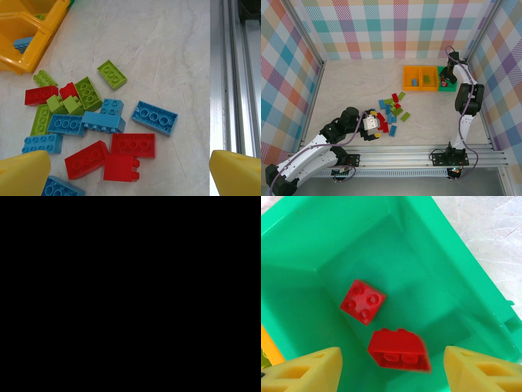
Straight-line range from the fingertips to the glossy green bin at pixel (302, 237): 9.9 cm.
